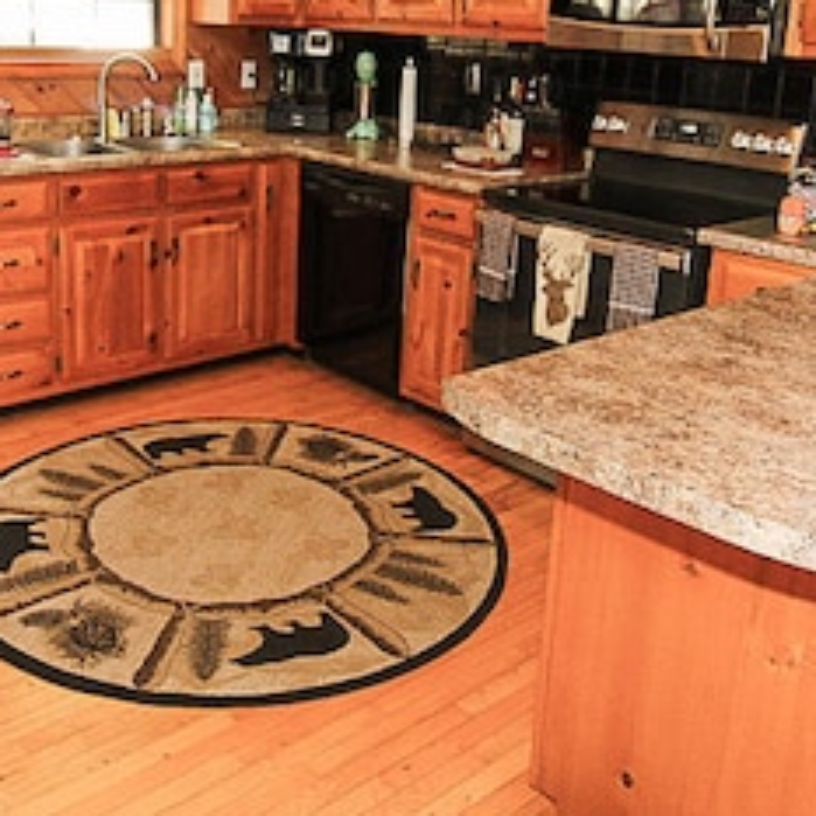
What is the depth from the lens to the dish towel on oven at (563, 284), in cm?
344.8
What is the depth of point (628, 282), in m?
3.25
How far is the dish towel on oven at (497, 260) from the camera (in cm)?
364.8
